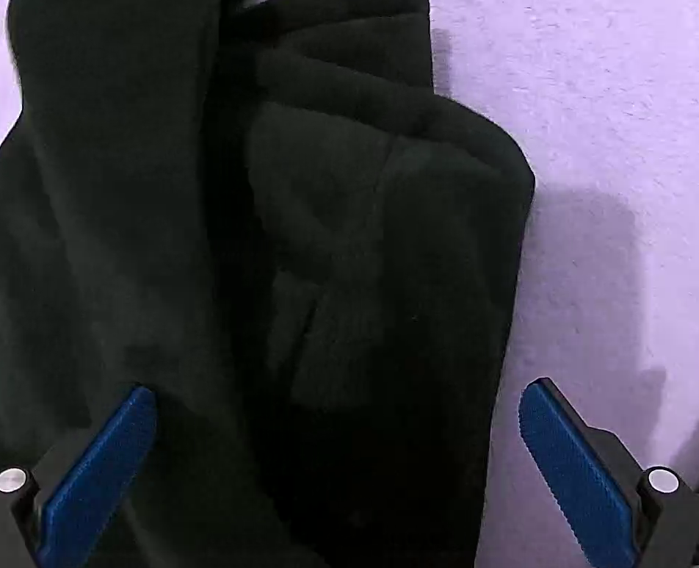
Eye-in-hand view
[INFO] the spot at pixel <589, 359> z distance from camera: 139 mm
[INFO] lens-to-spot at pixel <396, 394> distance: 131 mm
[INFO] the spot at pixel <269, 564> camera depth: 111 mm
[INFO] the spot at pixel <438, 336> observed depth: 131 mm
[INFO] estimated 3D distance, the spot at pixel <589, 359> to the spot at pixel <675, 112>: 105 mm
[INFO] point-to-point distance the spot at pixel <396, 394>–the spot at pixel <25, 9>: 186 mm
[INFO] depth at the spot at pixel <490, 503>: 144 mm
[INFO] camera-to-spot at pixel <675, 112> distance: 137 mm
